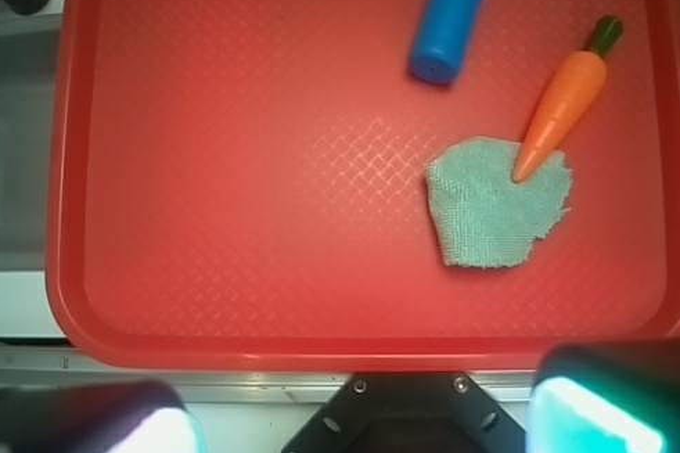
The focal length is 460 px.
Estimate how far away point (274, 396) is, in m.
0.298
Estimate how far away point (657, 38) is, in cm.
30.0
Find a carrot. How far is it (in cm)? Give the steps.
Position in the image: (575, 86)
Edges: (548, 88), (583, 112)
Apparent size = √((583 − 548)² + (112 − 88)²) = 42 px
True size ≈ 2.8 cm
Distance from the camera = focal length × true size ÷ apparent size = 460 × 2.8 ÷ 42 = 30.7 cm
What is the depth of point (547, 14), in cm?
30.6
